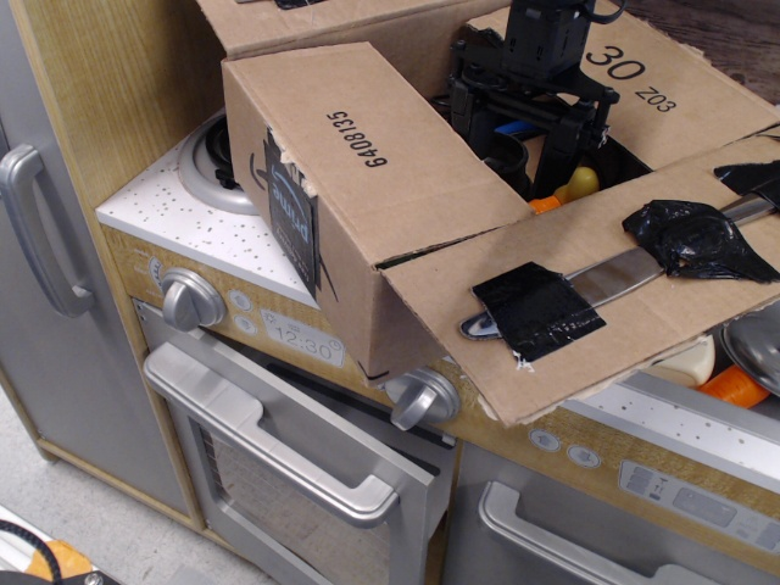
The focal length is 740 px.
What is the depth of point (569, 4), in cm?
36.5
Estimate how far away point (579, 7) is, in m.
0.385
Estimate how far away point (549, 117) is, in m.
0.405
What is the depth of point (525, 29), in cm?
38.3
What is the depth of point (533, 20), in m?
0.378
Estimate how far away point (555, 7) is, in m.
0.368
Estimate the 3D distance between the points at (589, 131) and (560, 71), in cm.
3.8
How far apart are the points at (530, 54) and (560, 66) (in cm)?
2.2
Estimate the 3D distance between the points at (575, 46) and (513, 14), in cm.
4.4
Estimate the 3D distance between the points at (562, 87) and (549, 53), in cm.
1.9
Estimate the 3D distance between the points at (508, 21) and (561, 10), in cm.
2.9
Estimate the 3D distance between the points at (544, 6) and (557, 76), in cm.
4.0
